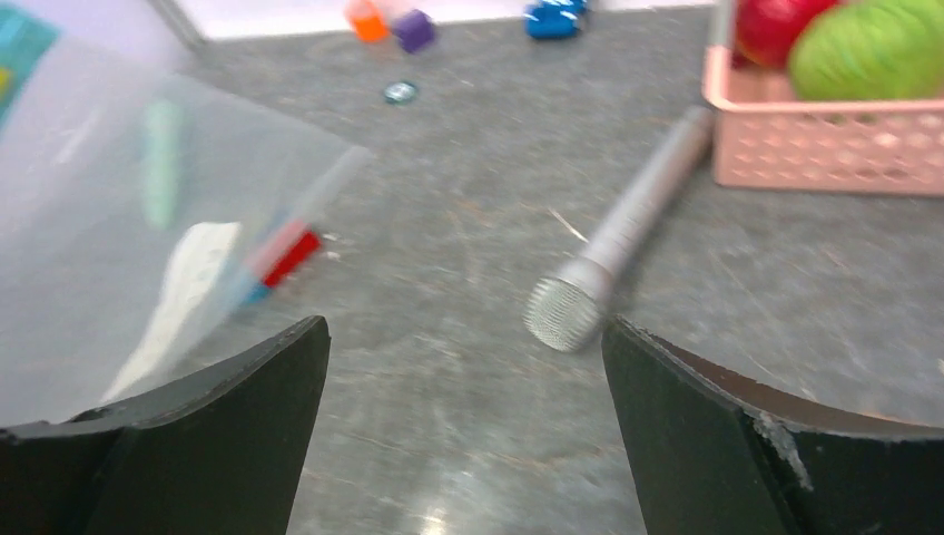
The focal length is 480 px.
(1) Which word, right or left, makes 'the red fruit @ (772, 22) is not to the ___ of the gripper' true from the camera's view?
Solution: Left
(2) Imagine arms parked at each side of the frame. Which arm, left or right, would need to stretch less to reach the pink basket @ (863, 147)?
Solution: Right
